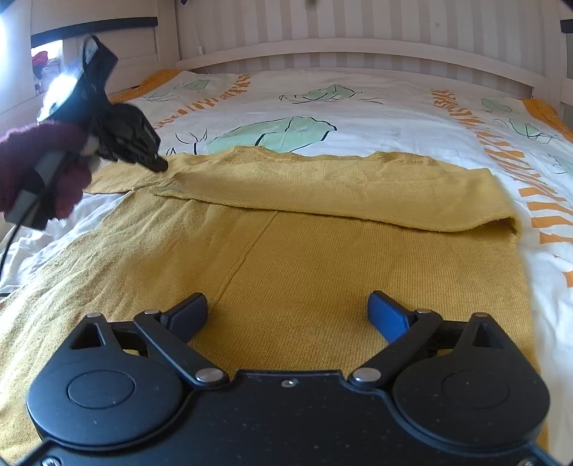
[INFO] point column 508, row 175 distance from viewpoint: 25 centimetres
[INFO] point column 304, row 59 observed depth: 104 centimetres
[INFO] point column 207, row 170 z distance from camera: 32 centimetres
[INFO] farther one between point column 348, row 48 and point column 359, row 226: point column 348, row 48
